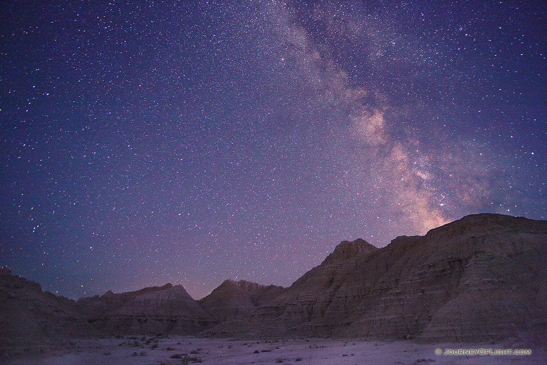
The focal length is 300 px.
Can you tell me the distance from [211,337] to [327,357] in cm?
5073

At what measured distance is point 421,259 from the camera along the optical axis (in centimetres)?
4275

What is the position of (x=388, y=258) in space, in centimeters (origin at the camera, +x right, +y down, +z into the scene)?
(2113, 1397, 5600)

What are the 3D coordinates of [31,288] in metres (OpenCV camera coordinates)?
(-16.44, 7.16, 20.69)

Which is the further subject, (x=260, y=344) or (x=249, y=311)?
(x=249, y=311)

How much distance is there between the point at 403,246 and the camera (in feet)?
182

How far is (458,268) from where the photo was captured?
36156 mm

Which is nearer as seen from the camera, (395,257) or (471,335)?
(471,335)

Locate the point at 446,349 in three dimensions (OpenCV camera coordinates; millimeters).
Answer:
(13193, 12718, 23297)

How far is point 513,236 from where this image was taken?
3456 cm

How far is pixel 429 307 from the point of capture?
114ft

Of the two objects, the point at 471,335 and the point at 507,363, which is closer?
the point at 507,363

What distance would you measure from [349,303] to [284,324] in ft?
47.8

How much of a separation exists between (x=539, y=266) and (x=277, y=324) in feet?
149

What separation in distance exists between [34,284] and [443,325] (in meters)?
34.2

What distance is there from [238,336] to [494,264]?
48.4m

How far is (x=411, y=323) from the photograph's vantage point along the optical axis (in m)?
34.3

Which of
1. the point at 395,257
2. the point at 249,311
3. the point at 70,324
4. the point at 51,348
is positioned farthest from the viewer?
the point at 249,311

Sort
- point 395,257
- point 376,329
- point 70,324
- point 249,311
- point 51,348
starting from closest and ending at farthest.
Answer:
point 51,348 < point 70,324 < point 376,329 < point 395,257 < point 249,311

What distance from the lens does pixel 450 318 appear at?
2795 centimetres

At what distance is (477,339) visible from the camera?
2477 cm

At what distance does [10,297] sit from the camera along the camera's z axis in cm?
1603

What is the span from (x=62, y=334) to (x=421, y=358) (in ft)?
72.2
